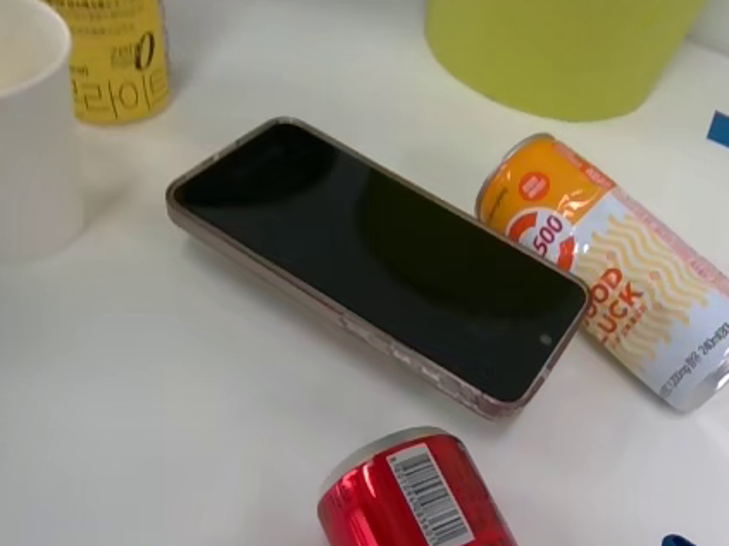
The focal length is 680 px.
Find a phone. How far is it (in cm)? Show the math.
Location: (478, 317)
Endpoints: (217, 155), (553, 362)
Apparent size = √((553 − 217)² + (362 − 155)²) = 395 px
Physical size ≈ 16.1 cm
Distance from the camera = focal length × physical size ÷ apparent size = 680 × 16.1 ÷ 395 = 27.7 cm
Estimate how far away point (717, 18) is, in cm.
48.6
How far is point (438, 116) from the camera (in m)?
0.389
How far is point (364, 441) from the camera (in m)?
0.258
